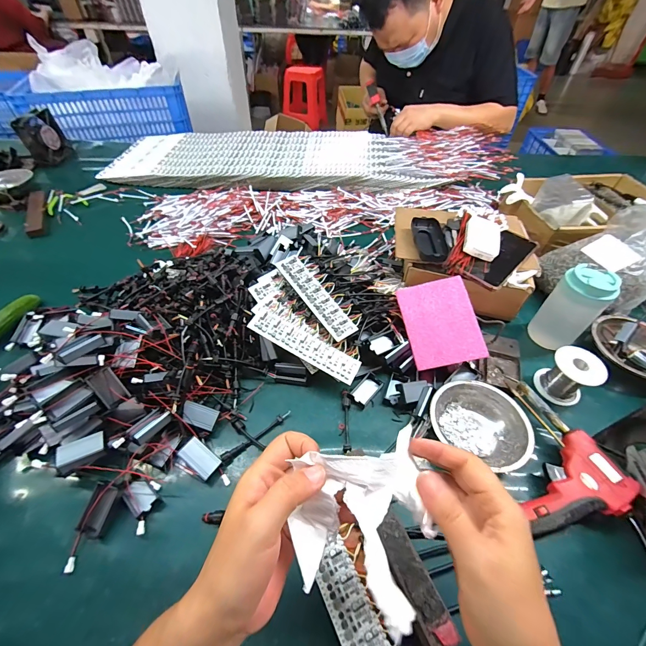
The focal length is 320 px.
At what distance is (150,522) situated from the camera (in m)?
0.380

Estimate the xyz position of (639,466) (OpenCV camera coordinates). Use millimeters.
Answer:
(374, 170, 376)

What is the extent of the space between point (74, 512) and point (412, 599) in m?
0.392

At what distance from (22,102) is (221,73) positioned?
952 millimetres

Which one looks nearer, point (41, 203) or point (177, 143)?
point (41, 203)

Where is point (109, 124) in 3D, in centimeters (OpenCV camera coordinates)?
(-87.1, -80.8, 129.6)

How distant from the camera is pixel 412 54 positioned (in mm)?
919

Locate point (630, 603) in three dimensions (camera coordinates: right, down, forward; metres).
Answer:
(0.317, 0.289, 0.327)

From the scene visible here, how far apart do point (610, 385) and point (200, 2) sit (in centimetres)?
221.8

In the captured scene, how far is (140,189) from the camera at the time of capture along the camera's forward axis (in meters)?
0.888

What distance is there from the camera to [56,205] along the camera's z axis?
81.7cm

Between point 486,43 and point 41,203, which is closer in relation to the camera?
point 41,203

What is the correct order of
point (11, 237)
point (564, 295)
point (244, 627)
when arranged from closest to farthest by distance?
point (244, 627) < point (564, 295) < point (11, 237)

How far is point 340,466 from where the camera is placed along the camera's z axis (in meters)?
0.230

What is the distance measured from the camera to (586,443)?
0.408 metres

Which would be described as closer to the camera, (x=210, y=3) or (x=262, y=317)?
(x=262, y=317)

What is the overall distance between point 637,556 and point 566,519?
7.6cm

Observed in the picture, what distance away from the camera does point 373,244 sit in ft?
2.465

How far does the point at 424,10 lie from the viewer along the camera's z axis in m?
0.850

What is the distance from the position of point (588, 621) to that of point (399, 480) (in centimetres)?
31.3

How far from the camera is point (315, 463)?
0.233 m

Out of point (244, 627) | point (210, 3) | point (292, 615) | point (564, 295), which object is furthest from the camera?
point (210, 3)

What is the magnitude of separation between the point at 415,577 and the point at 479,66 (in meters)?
1.254
